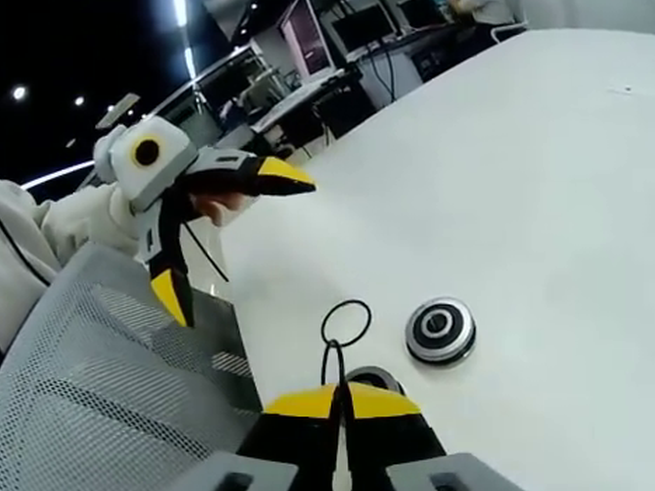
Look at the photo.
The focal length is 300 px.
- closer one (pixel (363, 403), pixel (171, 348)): pixel (363, 403)
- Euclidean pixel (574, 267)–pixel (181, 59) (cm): 528.4
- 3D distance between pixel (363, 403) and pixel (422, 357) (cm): 8.0
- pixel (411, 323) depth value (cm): 17.4
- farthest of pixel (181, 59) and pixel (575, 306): pixel (181, 59)
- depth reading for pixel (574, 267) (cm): 14.6
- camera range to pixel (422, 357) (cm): 15.7
